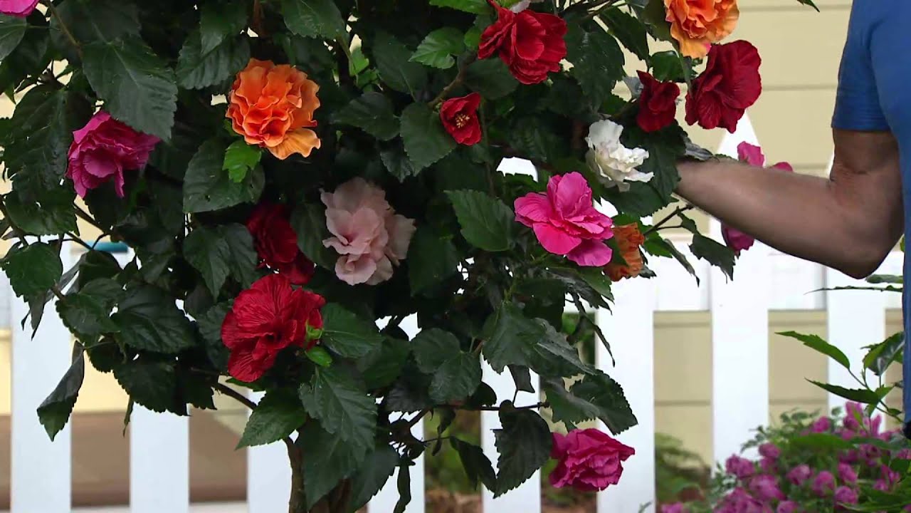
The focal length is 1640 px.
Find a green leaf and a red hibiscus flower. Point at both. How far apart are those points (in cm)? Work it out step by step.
Green leaf: pixel (43, 140), depth: about 152.8 cm
Red hibiscus flower: pixel (267, 325), depth: about 148.9 cm
Offset across the image: about 27.5 cm
Depth offset = 152.8 - 148.9 = 3.9 cm
Total distance = sqrt(offset across the image^2 + depth offset^2) = sqrt(27.5^2 + 3.9^2) = 27.8 cm
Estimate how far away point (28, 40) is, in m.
1.524
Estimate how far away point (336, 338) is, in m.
1.531
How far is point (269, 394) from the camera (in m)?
1.568
